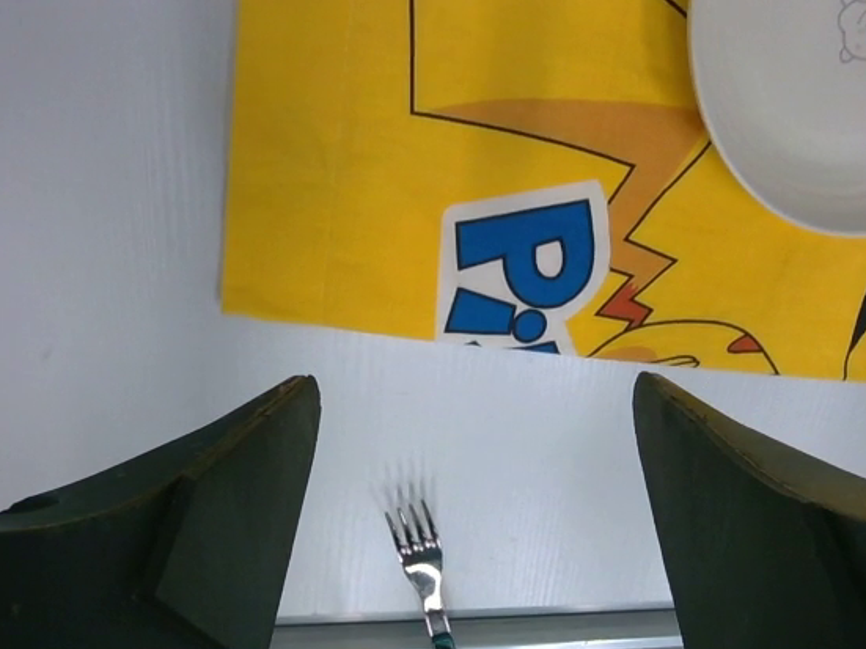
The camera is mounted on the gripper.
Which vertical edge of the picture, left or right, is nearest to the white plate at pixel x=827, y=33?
Right.

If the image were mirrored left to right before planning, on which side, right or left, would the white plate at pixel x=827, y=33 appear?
Left.

